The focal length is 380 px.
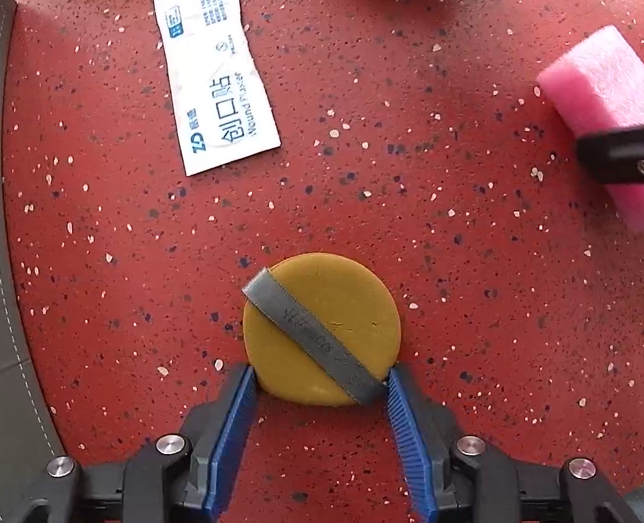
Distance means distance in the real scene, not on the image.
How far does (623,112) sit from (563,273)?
0.258ft

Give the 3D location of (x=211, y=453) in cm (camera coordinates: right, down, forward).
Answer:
(-2.4, 4.1, 7.2)

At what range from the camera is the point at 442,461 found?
7.0cm

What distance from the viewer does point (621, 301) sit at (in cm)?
14.9

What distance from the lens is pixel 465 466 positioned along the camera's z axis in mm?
68

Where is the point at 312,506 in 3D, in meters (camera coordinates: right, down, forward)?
(-0.005, 0.117, 0.155)

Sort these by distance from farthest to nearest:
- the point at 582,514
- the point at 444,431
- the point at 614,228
the point at 614,228
the point at 444,431
the point at 582,514

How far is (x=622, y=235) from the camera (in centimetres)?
14.8

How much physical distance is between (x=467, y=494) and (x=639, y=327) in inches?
6.52

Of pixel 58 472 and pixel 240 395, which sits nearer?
pixel 58 472

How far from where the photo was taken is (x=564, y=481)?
0.194 ft

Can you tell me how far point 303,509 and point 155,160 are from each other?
17.5cm

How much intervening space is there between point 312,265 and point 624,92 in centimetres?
13.5

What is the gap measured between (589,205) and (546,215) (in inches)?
1.08

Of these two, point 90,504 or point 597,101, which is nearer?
point 90,504

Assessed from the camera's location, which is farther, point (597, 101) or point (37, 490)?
point (597, 101)

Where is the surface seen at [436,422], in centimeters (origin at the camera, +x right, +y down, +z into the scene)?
(2.8, 4.0, 8.5)

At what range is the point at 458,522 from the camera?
0.06 meters

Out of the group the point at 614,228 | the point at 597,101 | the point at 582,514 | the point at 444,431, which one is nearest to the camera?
the point at 582,514

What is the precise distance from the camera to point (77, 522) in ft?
0.17

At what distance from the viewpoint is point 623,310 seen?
14.9 cm

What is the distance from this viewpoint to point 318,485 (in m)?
0.15

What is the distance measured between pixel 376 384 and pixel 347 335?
0.02 m
